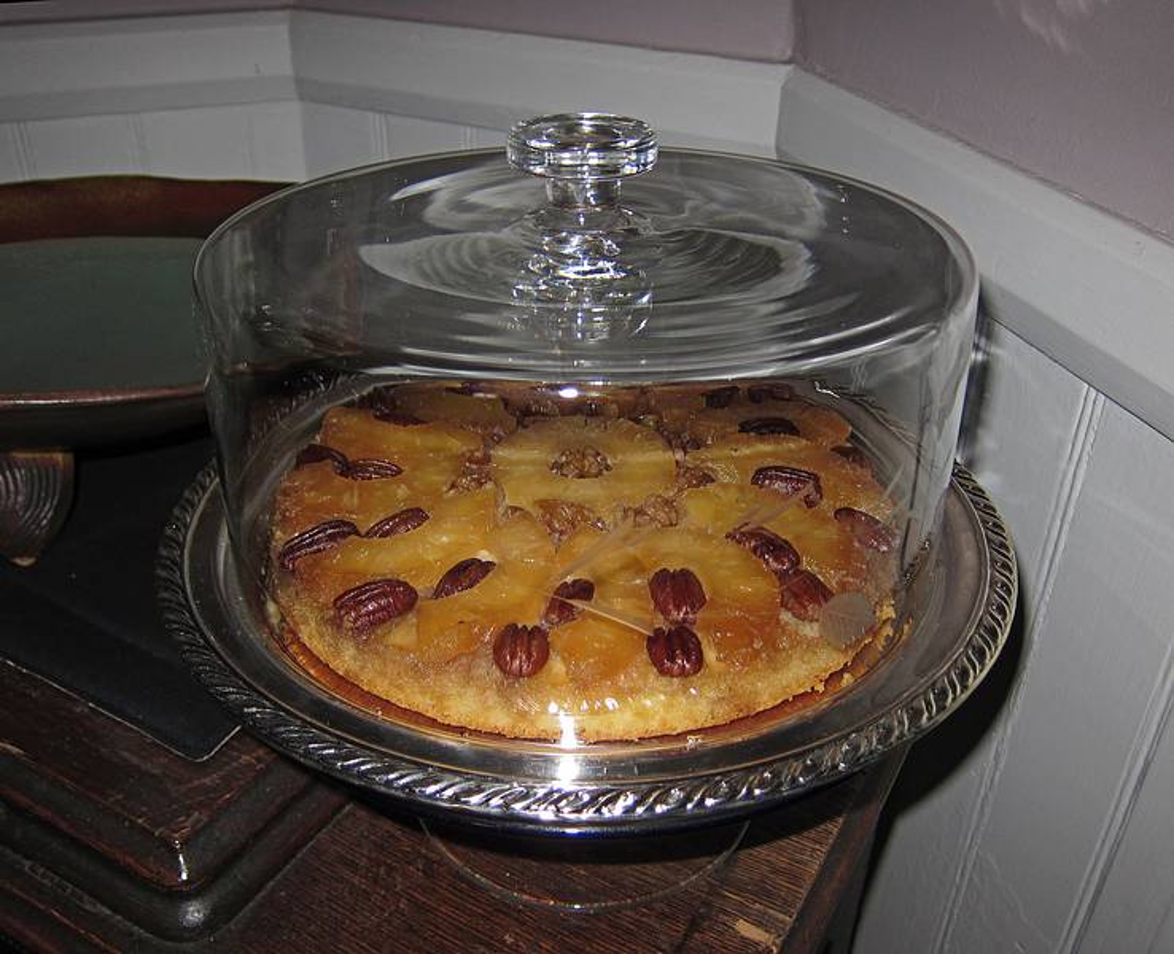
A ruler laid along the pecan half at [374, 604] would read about 1.2 in.
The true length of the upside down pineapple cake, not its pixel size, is 9.6 in.
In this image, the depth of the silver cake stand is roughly 24.9 in.
